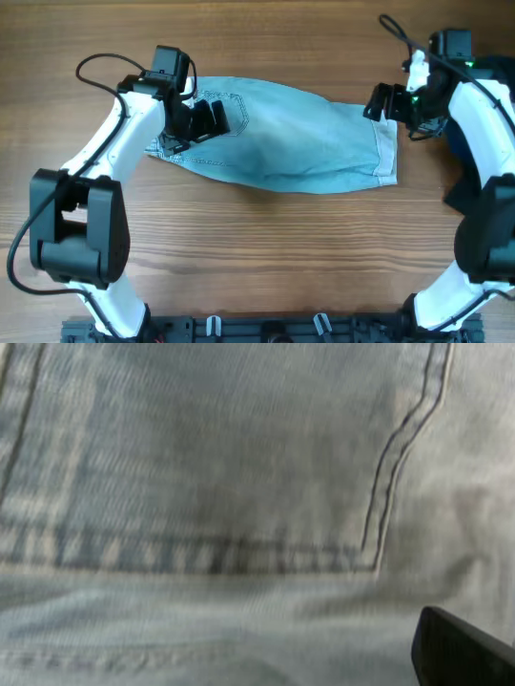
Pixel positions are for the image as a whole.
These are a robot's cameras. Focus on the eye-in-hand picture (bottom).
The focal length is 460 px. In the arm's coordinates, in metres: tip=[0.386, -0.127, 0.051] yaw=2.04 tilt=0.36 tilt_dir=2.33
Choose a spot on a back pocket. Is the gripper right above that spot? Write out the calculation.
Back pocket: pixel (209, 397)
Spot straight below the gripper: (131, 510)
Gap right in the image ≈ 0.027 m
Gap up in the image ≈ 0.035 m
Image right, in the arm's axes = (cos(yaw), sin(yaw)) = (cos(2.04), sin(2.04)) = (-0.452, 0.892)
Image up, in the arm's axes = (-sin(yaw), cos(yaw)) = (-0.892, -0.452)
Move = gap right * image right + gap up * image up = 0.027 * (-0.452, 0.892) + 0.035 * (-0.892, -0.452) = (-0.043, 0.008) m
Goal = tip + move = (0.386, -0.127) + (-0.043, 0.008) = (0.343, -0.119) m
Length of the move = sqrt((-0.043)^2 + 0.008^2) = 0.044 m
Lined up (within 0.02 m)? 0.044 >= 0.02, so no
